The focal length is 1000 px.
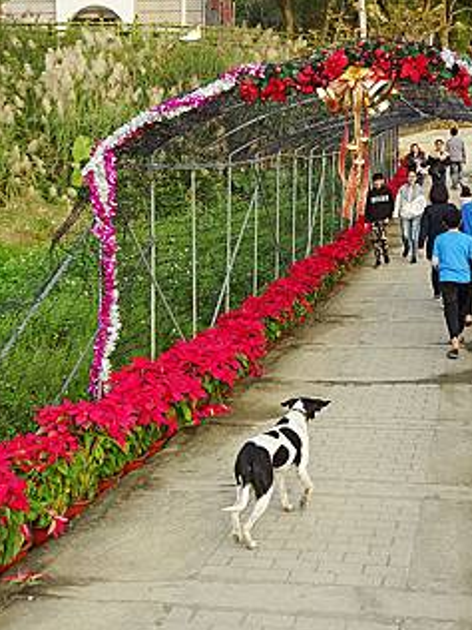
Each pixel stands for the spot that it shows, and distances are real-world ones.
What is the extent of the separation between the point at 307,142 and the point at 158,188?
12.4ft

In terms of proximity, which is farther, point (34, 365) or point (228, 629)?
point (34, 365)

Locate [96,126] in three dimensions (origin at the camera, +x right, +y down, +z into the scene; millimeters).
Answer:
(-2073, -2804, 14963)

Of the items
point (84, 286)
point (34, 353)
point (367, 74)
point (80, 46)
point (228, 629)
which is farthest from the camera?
point (80, 46)

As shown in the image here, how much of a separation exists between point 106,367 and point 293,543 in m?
2.27

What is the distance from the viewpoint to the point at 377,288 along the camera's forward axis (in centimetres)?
1432

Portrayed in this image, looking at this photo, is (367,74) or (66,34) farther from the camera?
(66,34)

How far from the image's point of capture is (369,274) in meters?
15.6

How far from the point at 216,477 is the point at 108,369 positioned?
1194mm

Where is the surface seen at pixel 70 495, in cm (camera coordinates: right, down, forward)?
(-93, 102, 593)

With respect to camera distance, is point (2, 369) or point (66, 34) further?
point (66, 34)

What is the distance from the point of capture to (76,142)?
14.3m

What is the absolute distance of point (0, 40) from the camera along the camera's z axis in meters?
18.6

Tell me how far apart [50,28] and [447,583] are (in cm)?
1646

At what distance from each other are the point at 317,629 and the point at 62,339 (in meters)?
5.63

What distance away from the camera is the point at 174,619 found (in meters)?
4.76

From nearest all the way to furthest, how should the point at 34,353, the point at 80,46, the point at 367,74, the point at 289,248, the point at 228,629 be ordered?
1. the point at 228,629
2. the point at 367,74
3. the point at 34,353
4. the point at 289,248
5. the point at 80,46

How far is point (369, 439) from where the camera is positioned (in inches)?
292

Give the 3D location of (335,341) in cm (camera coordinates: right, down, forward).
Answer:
(107, 29, 1083)

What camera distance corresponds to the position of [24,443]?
5752 millimetres

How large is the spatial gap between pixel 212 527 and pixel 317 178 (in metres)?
11.2

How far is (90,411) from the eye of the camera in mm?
6314

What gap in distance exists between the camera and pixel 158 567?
5343 mm
